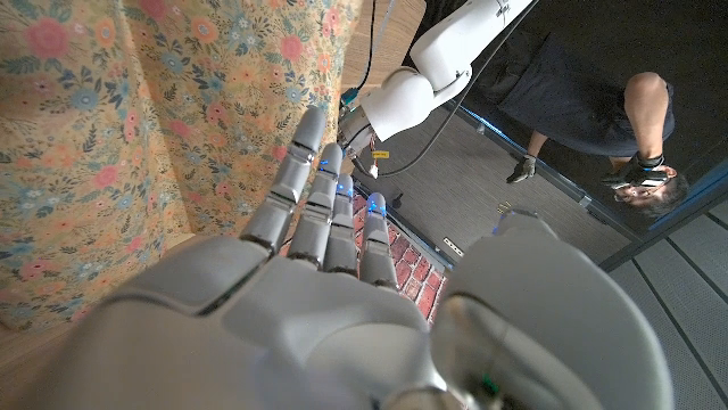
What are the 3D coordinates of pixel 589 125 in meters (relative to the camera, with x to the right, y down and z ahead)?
(1.091, -0.402, 1.249)

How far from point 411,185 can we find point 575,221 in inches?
48.60

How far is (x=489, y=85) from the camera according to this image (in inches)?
55.04

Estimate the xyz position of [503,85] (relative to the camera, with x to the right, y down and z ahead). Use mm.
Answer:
(726, -638, 1366)

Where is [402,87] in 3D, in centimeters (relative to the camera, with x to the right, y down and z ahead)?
(5.7, -19.9, 43.1)

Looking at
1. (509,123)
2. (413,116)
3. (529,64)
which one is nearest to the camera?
(413,116)

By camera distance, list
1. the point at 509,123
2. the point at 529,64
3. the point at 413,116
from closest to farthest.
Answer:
1. the point at 413,116
2. the point at 529,64
3. the point at 509,123

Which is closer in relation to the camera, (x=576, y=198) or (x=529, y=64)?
(x=529, y=64)

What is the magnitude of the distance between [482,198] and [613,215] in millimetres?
804

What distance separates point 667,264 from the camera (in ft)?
4.80

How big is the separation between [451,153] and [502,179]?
42.9 cm

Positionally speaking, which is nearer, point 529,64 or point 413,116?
point 413,116

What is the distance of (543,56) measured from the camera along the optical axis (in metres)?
1.26

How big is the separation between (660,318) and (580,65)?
4.153ft

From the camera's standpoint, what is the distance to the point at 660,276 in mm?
1451

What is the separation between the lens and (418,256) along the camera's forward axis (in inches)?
47.14

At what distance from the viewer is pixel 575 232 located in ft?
5.98

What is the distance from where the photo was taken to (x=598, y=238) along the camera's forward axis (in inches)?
69.56

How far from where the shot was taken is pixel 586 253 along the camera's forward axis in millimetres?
1831

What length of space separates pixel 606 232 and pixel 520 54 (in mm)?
1300

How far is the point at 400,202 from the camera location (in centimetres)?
244.1

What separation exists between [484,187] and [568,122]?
2.555ft
